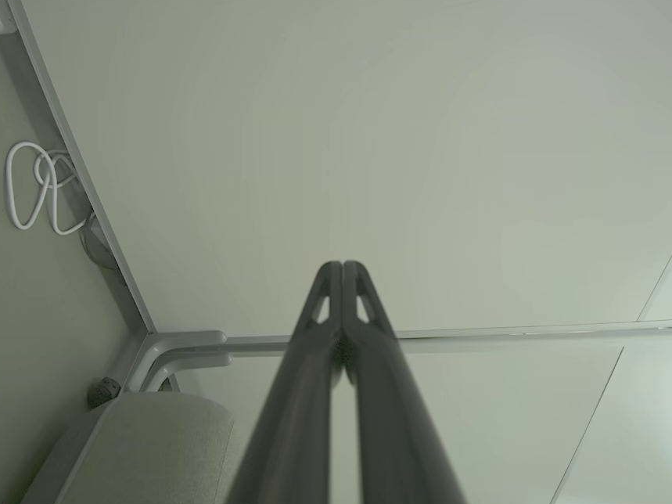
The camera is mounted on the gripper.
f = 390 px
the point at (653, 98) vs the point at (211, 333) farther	The point at (211, 333).
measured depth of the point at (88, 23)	576 millimeters.
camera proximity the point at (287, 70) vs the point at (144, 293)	The point at (287, 70).
